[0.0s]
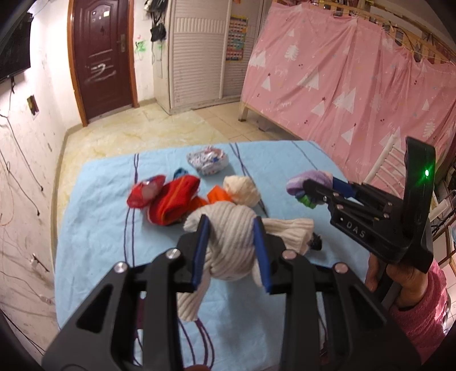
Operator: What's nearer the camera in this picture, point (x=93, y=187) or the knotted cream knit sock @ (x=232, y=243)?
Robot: the knotted cream knit sock @ (x=232, y=243)
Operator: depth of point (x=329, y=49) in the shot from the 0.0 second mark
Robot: approximately 986mm
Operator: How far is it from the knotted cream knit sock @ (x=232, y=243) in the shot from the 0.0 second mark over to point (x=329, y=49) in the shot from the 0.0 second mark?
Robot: approximately 1645mm
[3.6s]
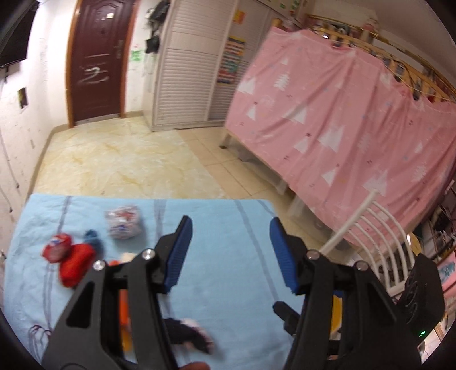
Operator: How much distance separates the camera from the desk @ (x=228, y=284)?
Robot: approximately 235mm
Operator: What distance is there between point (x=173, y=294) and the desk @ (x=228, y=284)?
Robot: approximately 85mm
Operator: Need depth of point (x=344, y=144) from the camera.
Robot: approximately 1072mm
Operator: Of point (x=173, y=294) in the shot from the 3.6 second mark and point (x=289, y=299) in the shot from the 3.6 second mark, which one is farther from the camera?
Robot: point (x=289, y=299) in the shot from the 3.6 second mark
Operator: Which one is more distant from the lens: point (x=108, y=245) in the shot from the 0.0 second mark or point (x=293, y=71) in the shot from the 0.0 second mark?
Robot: point (x=293, y=71) in the shot from the 0.0 second mark
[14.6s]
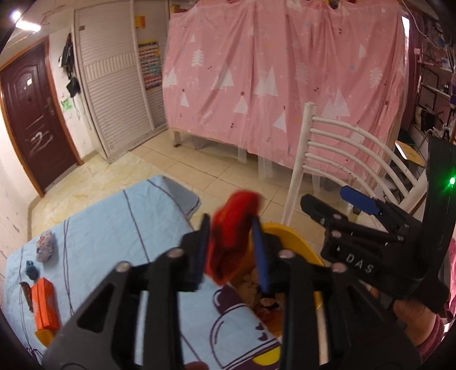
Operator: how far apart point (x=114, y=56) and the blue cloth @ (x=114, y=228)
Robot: approximately 2096mm
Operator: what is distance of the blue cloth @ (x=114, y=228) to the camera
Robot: approximately 240mm
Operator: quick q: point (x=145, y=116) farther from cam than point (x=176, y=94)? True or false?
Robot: true
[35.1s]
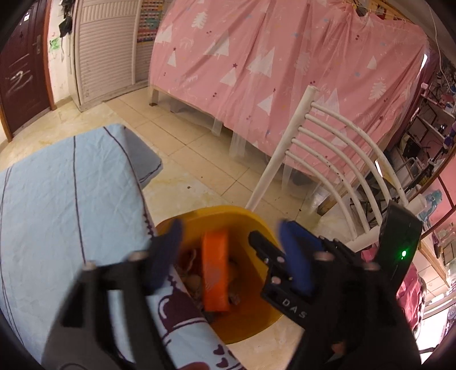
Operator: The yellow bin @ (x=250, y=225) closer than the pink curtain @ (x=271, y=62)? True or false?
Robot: true
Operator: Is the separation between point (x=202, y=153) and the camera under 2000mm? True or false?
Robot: true
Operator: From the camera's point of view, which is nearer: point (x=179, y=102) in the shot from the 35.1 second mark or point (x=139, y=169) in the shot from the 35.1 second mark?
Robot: point (x=139, y=169) in the shot from the 35.1 second mark
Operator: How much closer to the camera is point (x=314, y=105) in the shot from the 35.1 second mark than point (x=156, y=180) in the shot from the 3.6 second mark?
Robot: 1057mm
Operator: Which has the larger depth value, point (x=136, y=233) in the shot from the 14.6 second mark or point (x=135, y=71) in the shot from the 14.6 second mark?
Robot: point (x=135, y=71) in the shot from the 14.6 second mark
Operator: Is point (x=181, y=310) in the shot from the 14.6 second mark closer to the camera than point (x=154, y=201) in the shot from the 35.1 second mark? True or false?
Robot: true
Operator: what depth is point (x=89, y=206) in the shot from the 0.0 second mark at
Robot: approximately 223mm
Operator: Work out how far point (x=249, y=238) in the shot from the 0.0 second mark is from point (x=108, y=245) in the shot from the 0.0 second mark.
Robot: approximately 208mm
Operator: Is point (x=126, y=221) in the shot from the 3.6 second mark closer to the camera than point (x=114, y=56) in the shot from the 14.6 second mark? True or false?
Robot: true
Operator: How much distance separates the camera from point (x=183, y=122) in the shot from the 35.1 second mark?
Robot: approximately 1550mm
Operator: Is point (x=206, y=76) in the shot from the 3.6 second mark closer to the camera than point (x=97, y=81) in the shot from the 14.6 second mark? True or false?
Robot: false
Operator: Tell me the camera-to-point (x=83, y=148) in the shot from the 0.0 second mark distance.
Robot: approximately 1441mm
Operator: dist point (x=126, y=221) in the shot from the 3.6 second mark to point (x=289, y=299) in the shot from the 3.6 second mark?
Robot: approximately 290mm
